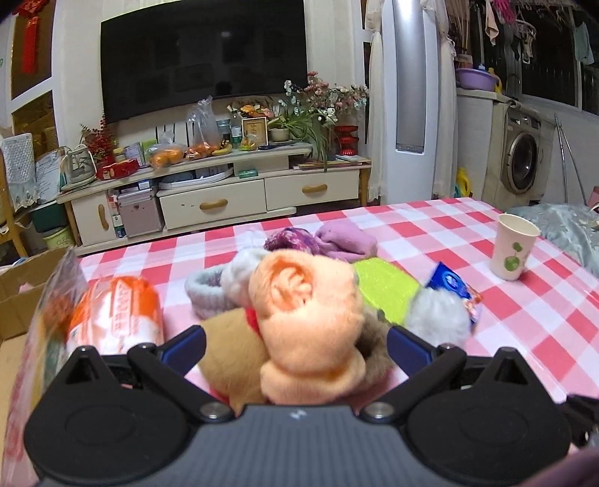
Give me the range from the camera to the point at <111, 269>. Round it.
Depth: 16 inches.

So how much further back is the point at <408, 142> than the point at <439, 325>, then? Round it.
By about 44 inches.

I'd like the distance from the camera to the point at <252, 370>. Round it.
Close to 8 inches.

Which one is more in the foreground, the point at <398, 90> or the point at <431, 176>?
The nearer one is the point at <398, 90>.

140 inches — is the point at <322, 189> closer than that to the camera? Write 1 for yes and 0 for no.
1

